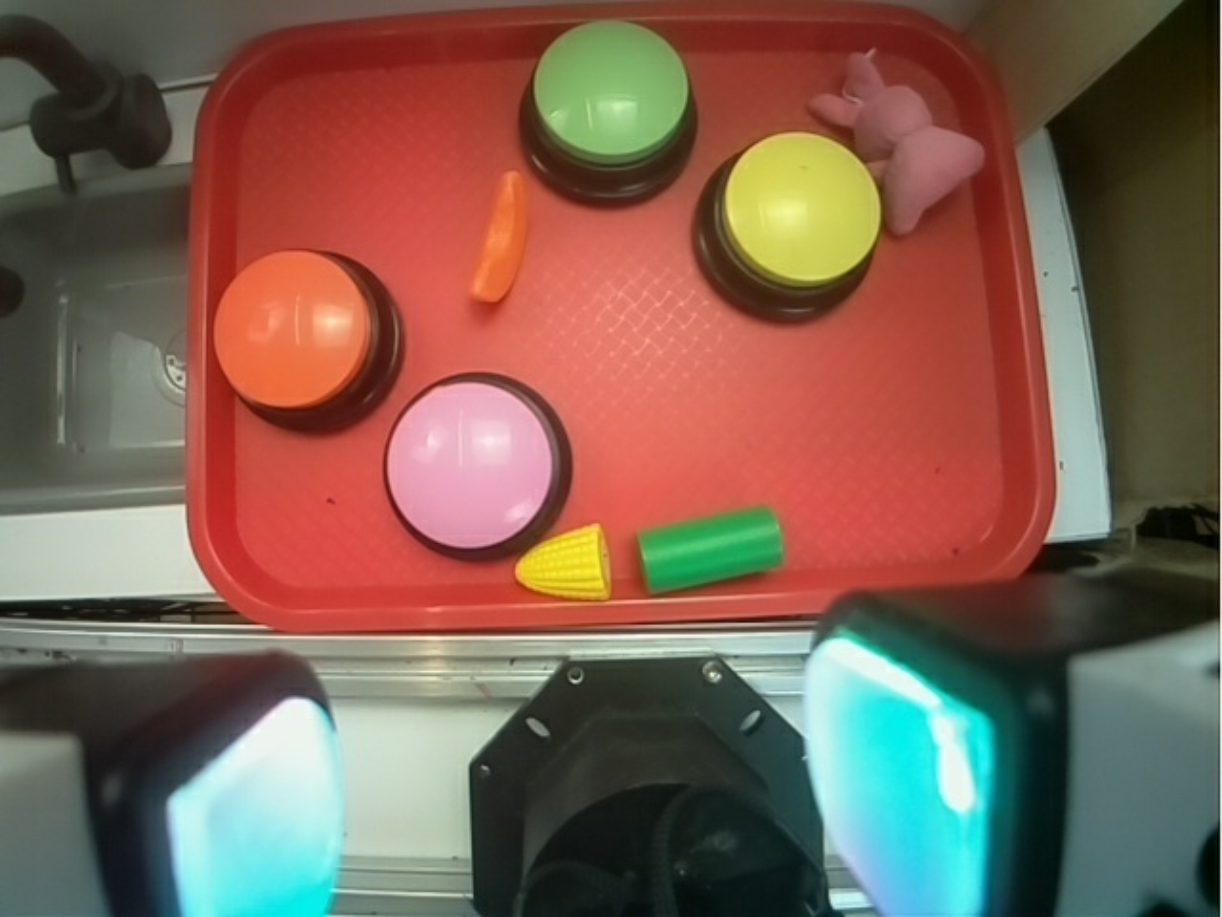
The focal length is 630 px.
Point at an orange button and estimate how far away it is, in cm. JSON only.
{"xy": [291, 333], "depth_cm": 28.1}
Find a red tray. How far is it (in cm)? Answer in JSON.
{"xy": [884, 421], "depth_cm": 31.3}
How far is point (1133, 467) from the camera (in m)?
0.331
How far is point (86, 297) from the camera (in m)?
0.348
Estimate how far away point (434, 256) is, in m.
0.315
